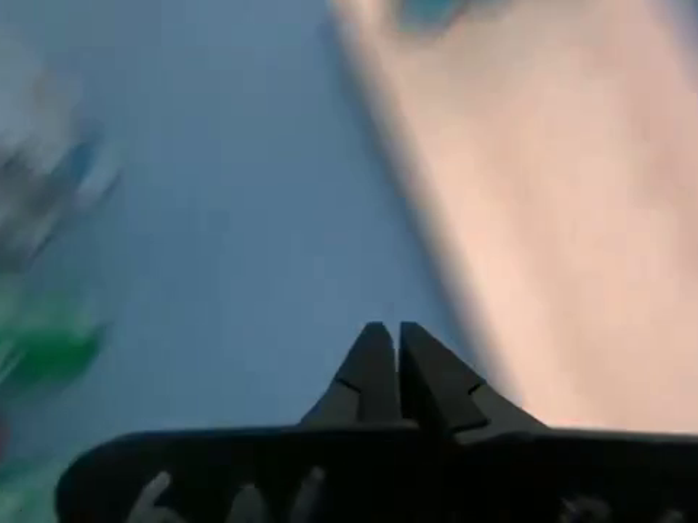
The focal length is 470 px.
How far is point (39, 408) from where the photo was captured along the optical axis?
32.8cm

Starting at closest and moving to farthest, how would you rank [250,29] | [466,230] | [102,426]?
[466,230] < [102,426] < [250,29]

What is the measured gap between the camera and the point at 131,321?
337 mm

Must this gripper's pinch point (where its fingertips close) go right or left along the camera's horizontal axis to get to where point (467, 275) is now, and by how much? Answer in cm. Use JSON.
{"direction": "right", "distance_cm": 5.9}

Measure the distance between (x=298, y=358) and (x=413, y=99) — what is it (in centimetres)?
18.7

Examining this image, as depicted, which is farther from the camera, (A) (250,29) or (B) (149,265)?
(A) (250,29)

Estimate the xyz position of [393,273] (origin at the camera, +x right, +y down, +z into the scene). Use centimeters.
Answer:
(3.1, 0.9, 32.6)

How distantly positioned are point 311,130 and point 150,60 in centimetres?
15.1

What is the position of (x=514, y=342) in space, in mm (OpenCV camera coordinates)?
(95, 46, 271)

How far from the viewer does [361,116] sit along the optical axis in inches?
14.03

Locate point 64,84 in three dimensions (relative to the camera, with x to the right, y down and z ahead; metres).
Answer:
(-0.233, -0.145, 0.387)

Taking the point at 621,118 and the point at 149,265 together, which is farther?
the point at 149,265

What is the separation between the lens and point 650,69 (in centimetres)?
29.7

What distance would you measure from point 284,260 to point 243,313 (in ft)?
0.151

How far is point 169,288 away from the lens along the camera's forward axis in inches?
13.38

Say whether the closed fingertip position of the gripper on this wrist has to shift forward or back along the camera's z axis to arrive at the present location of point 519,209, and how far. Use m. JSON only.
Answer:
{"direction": "forward", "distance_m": 0.178}

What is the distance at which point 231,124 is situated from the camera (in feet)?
1.200

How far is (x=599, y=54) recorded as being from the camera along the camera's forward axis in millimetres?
302

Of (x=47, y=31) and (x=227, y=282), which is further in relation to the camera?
(x=47, y=31)

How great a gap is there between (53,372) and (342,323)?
0.187 metres

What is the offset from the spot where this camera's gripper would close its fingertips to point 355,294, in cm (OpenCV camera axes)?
(-0.7, 0.3, 21.6)

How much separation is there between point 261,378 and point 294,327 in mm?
40

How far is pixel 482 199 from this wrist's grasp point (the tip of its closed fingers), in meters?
0.203

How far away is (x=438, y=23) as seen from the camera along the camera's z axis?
1.032ft

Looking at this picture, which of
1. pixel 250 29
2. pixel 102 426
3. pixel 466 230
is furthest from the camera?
pixel 250 29

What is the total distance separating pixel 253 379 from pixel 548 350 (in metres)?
0.188

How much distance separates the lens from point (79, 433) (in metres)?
0.322
